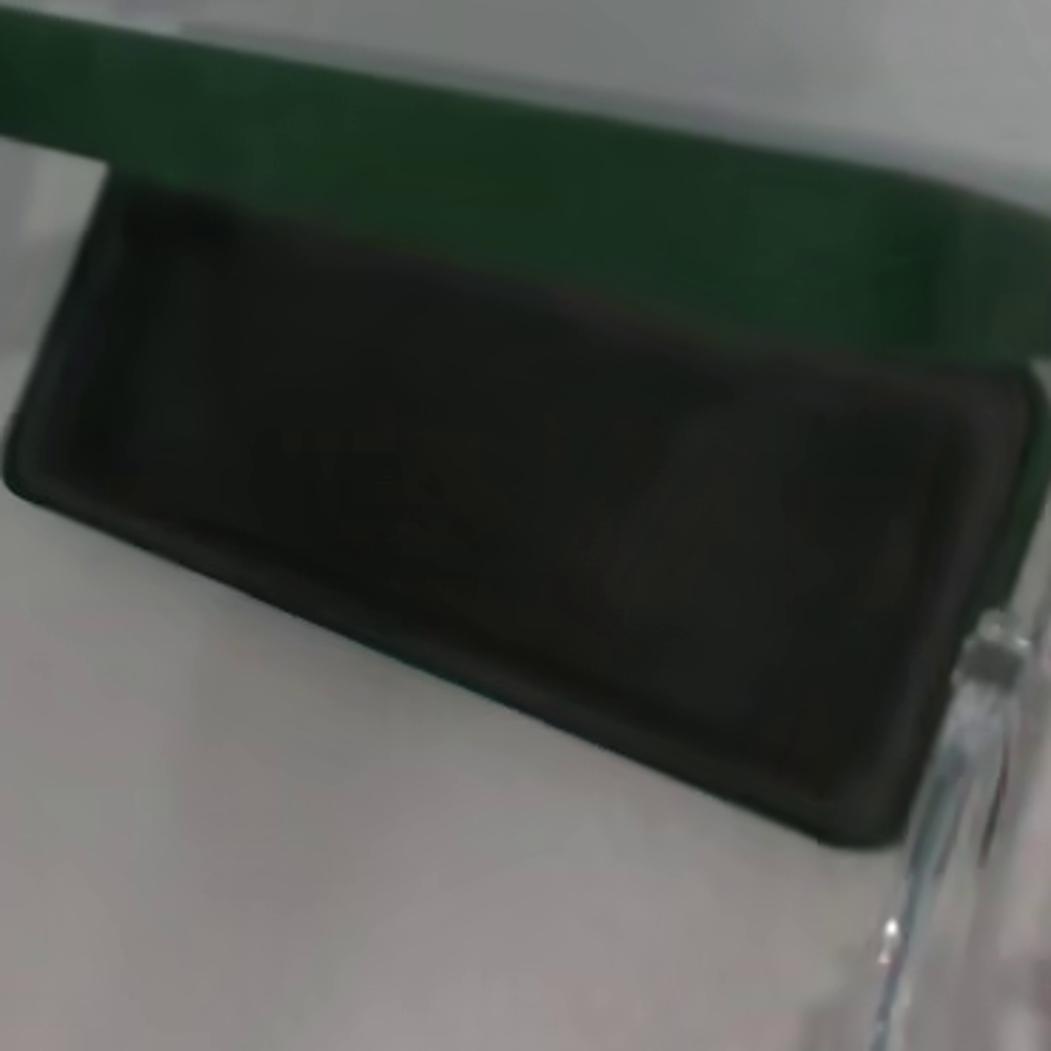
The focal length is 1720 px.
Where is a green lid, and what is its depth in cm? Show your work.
Position in the image: (707, 232)
Edge pixels: (438, 257), (468, 94)
Size in pixels = √((468 − 438)² + (257 − 94)²) = 166 px
Real size ≈ 1.8 cm
Distance = focal length × real size ÷ size in pixels = 1720 × 1.8 ÷ 166 = 18.7 cm
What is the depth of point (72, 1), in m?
0.327
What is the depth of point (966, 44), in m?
0.240
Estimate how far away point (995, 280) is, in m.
0.173
